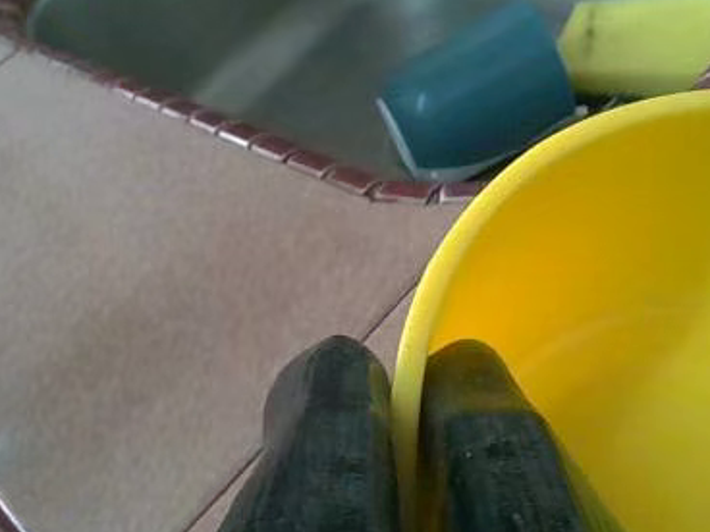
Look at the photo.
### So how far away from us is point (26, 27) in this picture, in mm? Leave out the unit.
459

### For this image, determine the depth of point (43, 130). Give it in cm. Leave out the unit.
35.7

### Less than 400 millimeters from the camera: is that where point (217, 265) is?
yes

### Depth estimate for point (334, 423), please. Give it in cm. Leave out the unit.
7.2

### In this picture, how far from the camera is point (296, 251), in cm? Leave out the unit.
25.6

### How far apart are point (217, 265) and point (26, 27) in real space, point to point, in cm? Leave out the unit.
28.0

